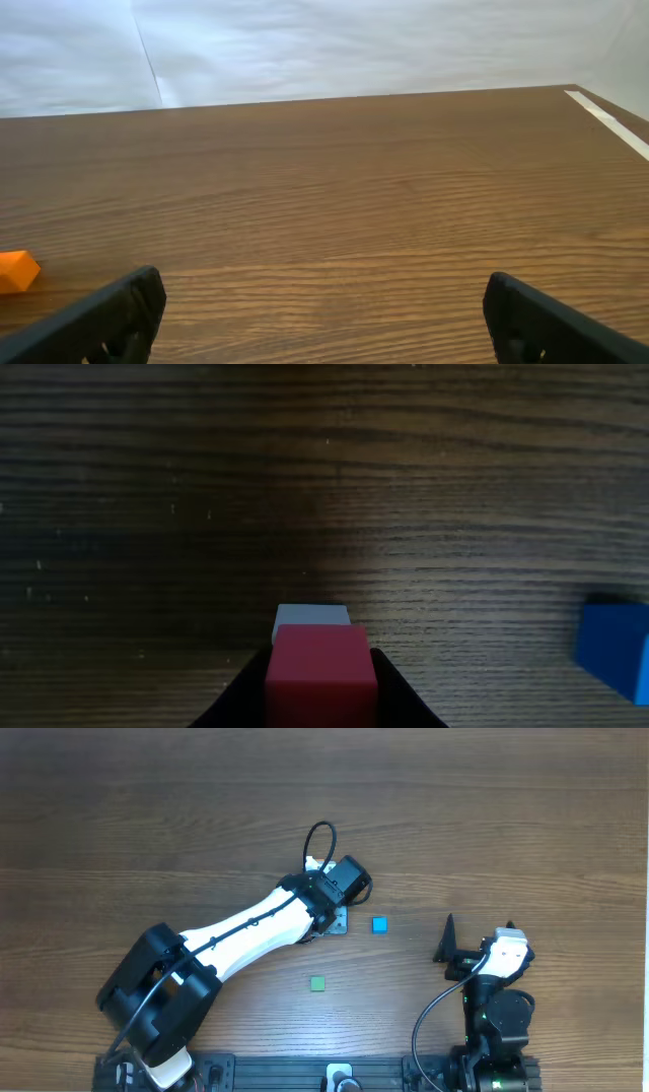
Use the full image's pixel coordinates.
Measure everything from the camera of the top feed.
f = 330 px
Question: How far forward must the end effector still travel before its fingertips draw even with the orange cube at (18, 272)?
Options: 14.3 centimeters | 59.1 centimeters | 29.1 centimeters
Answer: 14.3 centimeters

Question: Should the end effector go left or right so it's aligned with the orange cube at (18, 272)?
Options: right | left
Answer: left

